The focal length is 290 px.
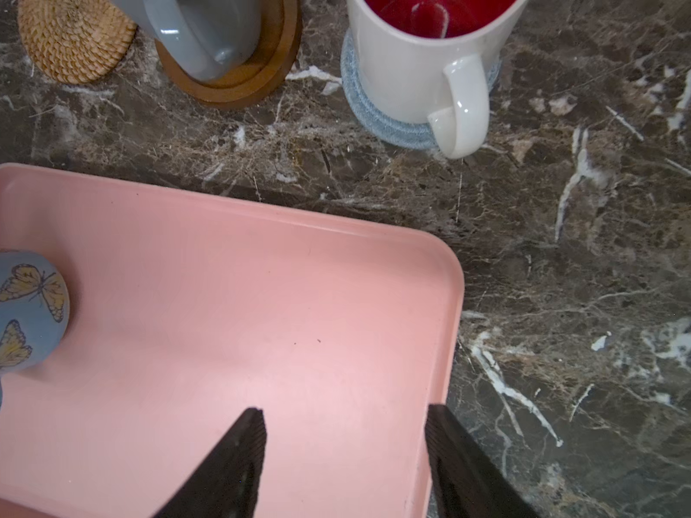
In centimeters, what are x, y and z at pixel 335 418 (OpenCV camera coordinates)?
(-0.7, 10.7, 20.8)

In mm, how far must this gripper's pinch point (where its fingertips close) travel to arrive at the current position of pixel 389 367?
114

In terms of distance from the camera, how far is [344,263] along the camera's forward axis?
20.5 cm

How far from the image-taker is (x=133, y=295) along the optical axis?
22.8cm

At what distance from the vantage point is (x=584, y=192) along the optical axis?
188mm

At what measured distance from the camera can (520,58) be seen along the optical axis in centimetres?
19.3

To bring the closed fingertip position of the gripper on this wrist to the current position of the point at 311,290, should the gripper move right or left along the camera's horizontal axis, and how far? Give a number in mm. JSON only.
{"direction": "left", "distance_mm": 24}

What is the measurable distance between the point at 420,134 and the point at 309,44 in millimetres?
104

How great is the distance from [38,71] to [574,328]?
44.8 cm

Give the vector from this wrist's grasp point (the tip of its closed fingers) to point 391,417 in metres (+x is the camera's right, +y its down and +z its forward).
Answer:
(0.032, 0.054, 0.109)

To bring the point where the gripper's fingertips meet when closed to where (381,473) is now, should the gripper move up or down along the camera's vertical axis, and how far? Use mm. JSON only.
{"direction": "down", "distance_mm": 91}

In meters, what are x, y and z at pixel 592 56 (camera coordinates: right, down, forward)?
(0.160, -0.123, 0.187)

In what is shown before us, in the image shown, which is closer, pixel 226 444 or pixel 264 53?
pixel 226 444

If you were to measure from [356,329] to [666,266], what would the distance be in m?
0.201

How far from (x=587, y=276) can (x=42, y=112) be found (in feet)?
1.410

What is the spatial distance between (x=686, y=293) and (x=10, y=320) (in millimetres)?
432

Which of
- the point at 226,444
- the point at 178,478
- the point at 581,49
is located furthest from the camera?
the point at 178,478

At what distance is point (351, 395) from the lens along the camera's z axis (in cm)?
20.7

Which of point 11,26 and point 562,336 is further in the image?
point 11,26

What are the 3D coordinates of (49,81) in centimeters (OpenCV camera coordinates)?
(-24.4, -13.7, 23.9)

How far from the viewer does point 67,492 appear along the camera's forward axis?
9.35 inches

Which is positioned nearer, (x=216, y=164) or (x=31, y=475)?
(x=216, y=164)

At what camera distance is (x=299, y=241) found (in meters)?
0.209

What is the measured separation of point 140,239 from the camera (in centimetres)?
22.6

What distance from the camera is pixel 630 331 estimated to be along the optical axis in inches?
7.32

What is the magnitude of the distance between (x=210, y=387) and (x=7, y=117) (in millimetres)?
274

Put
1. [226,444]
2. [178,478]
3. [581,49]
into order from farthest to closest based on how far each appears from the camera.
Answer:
[178,478] → [581,49] → [226,444]
